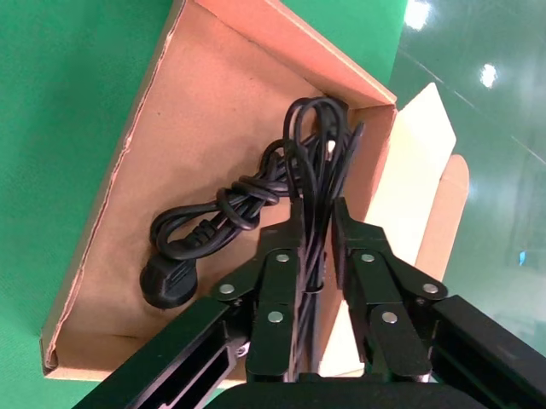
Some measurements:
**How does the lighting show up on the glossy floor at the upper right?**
Bright lights reflect off the floor as white spots.

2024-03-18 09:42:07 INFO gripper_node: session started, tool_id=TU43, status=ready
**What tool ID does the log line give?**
TU43

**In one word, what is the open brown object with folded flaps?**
Box

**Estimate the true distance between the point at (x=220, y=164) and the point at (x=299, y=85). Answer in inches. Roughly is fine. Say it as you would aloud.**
four inches

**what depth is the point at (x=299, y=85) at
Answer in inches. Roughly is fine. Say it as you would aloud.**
twelve inches

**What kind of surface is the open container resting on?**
A plain green surface

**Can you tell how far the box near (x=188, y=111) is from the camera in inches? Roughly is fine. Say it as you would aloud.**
ten inches

